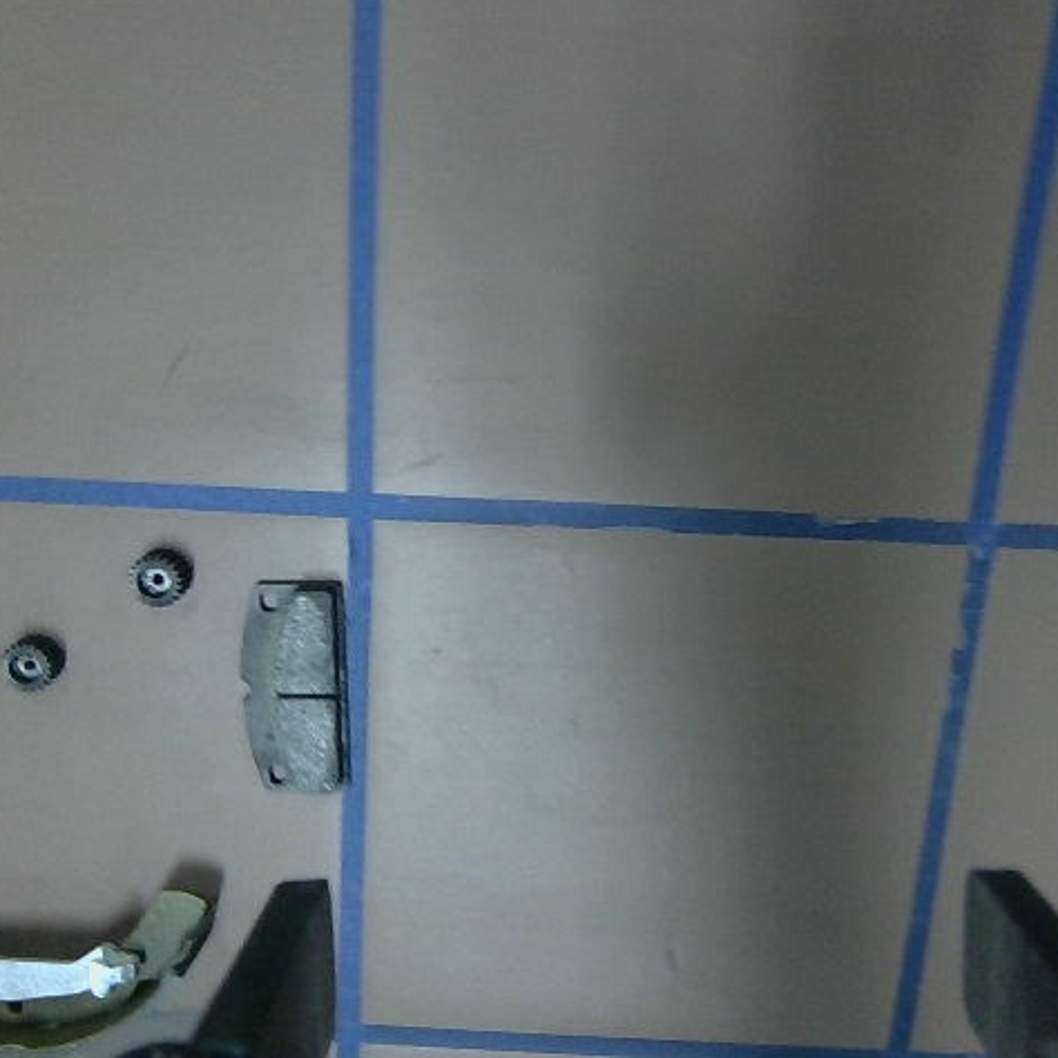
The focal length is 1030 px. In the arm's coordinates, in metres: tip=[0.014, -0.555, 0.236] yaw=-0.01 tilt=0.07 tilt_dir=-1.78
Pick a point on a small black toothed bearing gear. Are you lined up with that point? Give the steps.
Small black toothed bearing gear: pixel (161, 576)
Where the gripper would land: (605, 561)
Offset right in the image: about -0.172 m
Offset up in the image: about -0.002 m
Image right, in the arm's axes = (cos(yaw), sin(yaw)) = (cos(-0.01), sin(-0.01)) = (1.000, -0.010)
Image up, in the arm's axes = (-sin(yaw), cos(yaw)) = (0.010, 1.000)
Move = offset right * image right + offset up * image up = -0.172 * (1.000, -0.010) + (-0.002) * (0.010, 1.000) = (-0.172, 0.000) m
Goal = tip + move = (0.014, -0.555) + (-0.172, 0.000) = (-0.158, -0.555) m
Length of the move = sqrt((-0.172)^2 + 0.000^2) = 0.172 m
Lined up (within 0.02 m)? 0.172 >= 0.02, so no
